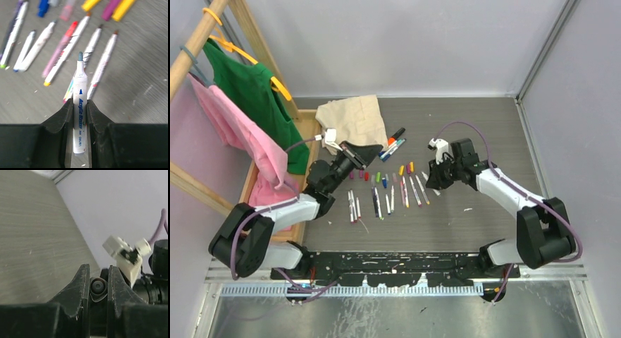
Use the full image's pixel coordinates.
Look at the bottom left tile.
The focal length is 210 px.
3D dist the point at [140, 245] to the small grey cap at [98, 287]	18 cm
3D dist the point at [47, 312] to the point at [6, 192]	56 cm
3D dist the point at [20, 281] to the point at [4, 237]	10 cm
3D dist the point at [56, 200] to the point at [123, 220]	26 cm
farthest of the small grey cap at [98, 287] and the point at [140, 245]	the point at [140, 245]
